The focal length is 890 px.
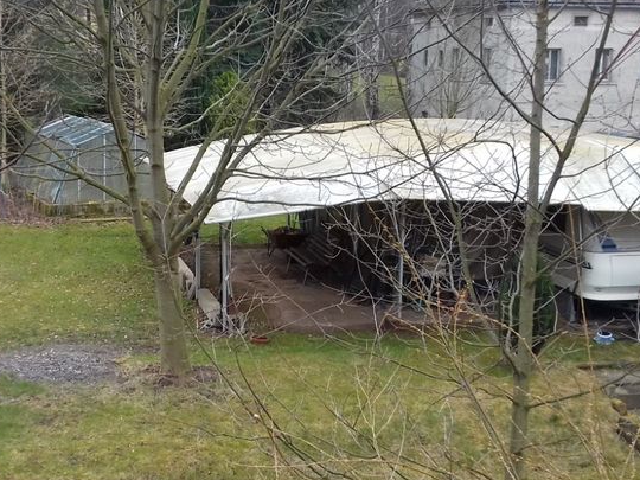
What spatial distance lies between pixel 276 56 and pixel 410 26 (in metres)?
1.45

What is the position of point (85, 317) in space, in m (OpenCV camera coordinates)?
(-3.49, 1.15, 13.01)

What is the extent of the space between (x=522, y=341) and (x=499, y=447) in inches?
42.3

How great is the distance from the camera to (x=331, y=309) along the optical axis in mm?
13491

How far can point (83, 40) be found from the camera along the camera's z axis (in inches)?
395

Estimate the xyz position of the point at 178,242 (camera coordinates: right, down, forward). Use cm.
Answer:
(-160, 3, 995)

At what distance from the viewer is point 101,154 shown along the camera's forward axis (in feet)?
66.6

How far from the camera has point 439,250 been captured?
8742 mm

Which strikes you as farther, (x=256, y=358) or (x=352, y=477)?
(x=256, y=358)

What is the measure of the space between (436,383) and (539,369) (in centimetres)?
672

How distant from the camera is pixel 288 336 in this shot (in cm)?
1215

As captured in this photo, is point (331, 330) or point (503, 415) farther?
point (331, 330)

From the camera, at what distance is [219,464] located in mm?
8265

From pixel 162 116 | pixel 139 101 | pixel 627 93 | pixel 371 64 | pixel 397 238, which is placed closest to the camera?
pixel 397 238

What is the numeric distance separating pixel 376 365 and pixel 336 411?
6.70 m

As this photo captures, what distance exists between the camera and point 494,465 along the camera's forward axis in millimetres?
8059

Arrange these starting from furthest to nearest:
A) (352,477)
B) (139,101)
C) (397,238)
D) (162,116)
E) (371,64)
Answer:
(139,101)
(162,116)
(371,64)
(397,238)
(352,477)

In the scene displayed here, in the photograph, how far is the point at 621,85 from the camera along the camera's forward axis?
24861 millimetres

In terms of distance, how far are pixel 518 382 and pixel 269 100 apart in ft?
22.7

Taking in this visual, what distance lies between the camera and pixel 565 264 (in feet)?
42.6

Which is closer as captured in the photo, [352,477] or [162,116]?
[352,477]

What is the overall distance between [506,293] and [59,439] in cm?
508

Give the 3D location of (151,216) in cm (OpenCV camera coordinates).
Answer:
(-193, -27, 1001)
